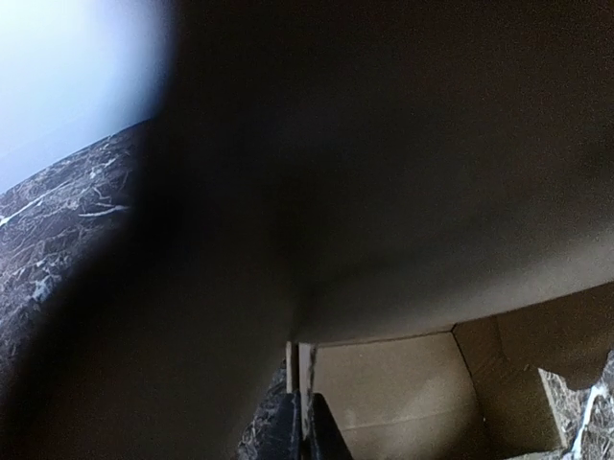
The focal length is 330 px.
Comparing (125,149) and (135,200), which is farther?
(125,149)

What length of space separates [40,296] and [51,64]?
330mm

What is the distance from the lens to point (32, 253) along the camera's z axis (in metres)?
0.253

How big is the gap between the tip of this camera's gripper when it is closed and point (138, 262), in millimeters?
206

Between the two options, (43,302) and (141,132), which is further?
(141,132)

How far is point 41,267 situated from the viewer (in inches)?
9.47

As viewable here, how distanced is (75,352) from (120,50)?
0.418 m

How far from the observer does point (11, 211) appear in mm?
302

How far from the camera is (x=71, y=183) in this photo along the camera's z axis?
33.5 cm

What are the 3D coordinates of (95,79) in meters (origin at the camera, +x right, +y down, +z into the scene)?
(-0.299, -0.224, 0.384)

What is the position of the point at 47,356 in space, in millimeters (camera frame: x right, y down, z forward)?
(-186, 93, 182)

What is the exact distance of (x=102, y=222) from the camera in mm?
282

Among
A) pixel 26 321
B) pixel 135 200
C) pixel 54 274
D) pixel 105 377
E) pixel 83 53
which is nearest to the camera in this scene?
pixel 105 377

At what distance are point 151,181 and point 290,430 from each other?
1.046ft

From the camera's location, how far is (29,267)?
0.787ft

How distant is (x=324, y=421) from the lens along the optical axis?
72 mm

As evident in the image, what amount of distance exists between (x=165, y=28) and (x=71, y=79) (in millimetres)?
160

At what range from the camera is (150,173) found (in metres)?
0.338

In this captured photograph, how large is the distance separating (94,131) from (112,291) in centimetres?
33.0

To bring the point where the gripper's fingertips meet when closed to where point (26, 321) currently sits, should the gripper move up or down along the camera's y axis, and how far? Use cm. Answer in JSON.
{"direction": "down", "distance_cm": 2.1}

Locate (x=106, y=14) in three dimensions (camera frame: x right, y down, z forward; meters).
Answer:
(-0.273, -0.306, 0.340)

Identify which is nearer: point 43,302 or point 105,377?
point 105,377

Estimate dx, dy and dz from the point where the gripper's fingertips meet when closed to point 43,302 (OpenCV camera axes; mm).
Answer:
(-217, 6, 122)

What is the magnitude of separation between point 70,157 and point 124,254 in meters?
0.250

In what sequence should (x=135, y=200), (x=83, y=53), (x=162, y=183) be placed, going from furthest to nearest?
(x=83, y=53)
(x=162, y=183)
(x=135, y=200)

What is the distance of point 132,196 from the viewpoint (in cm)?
30.8
